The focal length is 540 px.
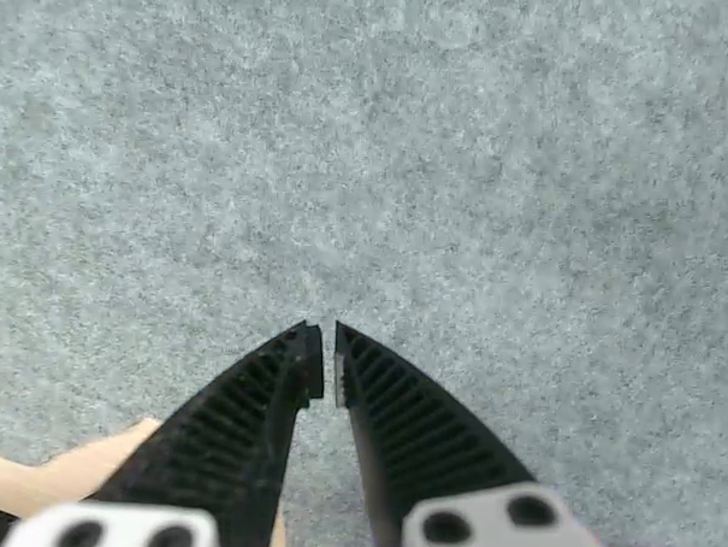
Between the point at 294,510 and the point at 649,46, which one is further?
the point at 294,510

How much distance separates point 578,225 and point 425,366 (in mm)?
96

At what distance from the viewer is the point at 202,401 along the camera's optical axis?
0.104m

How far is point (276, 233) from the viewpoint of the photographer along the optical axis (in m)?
0.243

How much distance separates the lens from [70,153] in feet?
0.759

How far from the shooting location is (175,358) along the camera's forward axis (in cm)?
26.3

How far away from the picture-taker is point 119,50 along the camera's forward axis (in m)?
0.218

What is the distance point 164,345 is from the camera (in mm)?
260

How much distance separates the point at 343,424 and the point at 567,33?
0.664 feet

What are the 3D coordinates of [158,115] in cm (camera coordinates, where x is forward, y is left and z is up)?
(22.6, 8.5, 6.6)

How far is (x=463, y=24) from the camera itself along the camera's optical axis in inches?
8.39

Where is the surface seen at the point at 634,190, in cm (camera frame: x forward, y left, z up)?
(23.7, -11.7, 3.6)

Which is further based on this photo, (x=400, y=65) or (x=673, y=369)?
(x=673, y=369)

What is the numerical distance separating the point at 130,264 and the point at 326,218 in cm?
9.1

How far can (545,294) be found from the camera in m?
0.254

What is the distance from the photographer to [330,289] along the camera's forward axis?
0.252 meters

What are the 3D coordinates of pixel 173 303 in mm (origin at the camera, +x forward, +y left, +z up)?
(253, 88, -14)

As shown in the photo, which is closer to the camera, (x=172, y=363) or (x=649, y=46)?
(x=649, y=46)

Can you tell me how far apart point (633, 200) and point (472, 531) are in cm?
20.5

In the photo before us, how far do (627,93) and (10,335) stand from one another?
11.60 inches

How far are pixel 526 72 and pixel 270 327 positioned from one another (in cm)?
15.7
